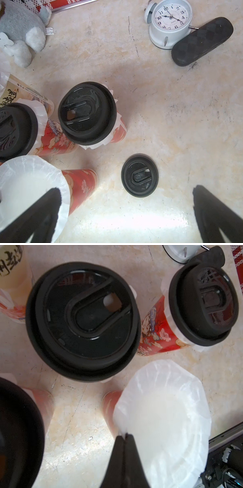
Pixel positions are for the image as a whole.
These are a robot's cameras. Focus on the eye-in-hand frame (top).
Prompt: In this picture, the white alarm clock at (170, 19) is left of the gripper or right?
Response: It's right for the white alarm clock at (170, 19).

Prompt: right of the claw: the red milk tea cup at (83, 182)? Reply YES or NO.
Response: NO.

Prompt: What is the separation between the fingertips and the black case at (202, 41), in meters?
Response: Approximately 0.399 meters.

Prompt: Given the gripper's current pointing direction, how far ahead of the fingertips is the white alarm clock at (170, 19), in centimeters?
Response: Estimated 37.7 centimeters.

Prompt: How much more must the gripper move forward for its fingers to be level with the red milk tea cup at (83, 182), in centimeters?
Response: About 12.4 centimeters.

